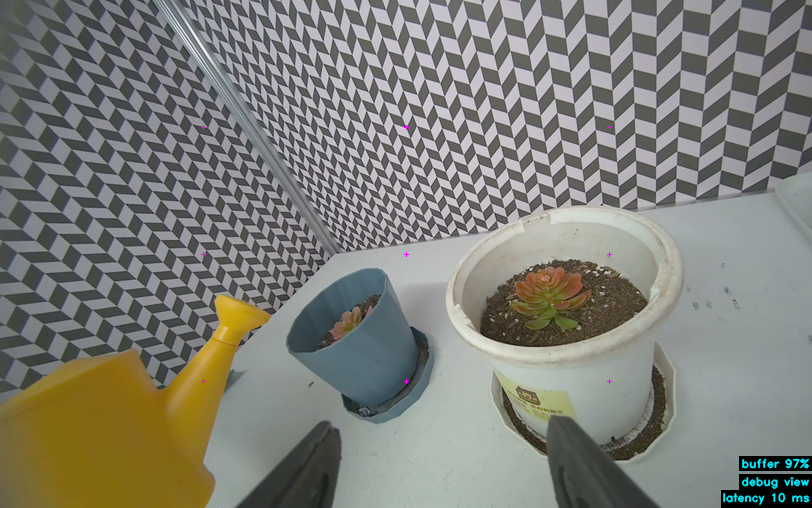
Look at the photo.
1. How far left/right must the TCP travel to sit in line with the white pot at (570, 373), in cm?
8.8 centimetres right
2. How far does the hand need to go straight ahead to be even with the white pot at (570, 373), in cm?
6.6 centimetres
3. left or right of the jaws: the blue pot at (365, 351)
Left
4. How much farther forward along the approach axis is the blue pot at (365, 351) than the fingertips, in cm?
16.6 centimetres
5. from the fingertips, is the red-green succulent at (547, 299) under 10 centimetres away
Nope
